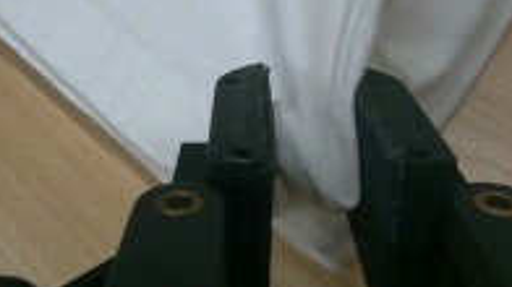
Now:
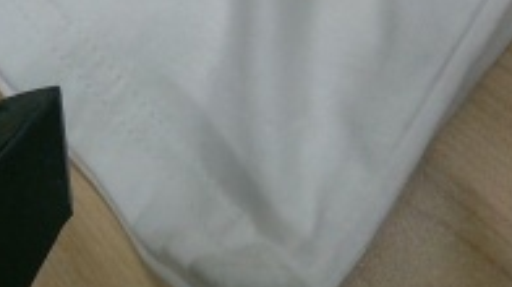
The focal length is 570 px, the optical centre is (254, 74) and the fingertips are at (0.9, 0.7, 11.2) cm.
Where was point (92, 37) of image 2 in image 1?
[135, 27]
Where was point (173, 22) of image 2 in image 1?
[206, 1]
